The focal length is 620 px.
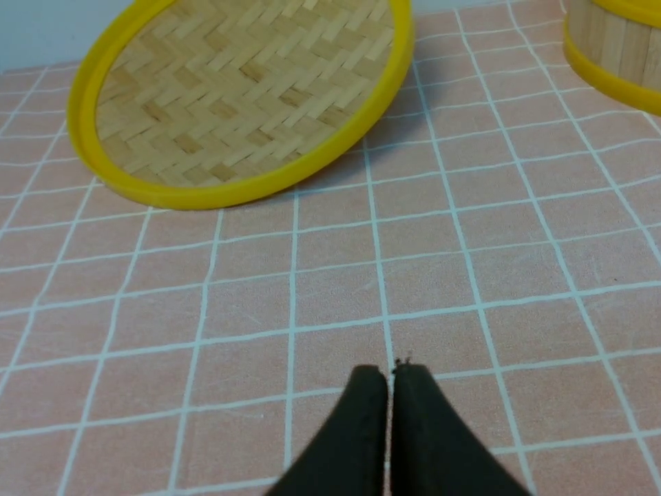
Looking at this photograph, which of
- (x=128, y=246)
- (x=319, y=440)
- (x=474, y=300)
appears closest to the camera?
(x=319, y=440)

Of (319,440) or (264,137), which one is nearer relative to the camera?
(319,440)

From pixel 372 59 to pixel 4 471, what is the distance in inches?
12.48

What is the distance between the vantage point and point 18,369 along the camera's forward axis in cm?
32.1

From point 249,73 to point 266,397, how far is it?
28.0cm

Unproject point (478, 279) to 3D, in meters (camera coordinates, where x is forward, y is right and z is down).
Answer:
(0.318, 0.077, 0.016)

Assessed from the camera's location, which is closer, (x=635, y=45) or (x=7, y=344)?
(x=7, y=344)

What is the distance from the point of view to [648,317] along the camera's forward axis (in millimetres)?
282

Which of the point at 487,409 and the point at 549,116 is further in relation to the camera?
the point at 549,116

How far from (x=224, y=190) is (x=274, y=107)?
0.302 feet

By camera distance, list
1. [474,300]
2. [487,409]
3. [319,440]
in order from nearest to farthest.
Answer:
[319,440]
[487,409]
[474,300]

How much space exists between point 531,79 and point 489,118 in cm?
6.1

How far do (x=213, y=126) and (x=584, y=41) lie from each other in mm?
272

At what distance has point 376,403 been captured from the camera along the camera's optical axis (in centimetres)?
9.7

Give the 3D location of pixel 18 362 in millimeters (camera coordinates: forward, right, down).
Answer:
(324, -155, 57)

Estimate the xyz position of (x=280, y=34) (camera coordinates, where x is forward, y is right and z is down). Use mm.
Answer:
(488, -38, -165)

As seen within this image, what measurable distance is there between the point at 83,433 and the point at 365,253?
16.3 cm

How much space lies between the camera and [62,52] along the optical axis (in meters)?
0.590

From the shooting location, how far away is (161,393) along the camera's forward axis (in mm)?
296

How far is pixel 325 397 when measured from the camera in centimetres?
27.9

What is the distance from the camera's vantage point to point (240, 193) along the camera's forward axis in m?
0.390

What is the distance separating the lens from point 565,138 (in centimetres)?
40.0

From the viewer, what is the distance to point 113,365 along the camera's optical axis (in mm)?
313
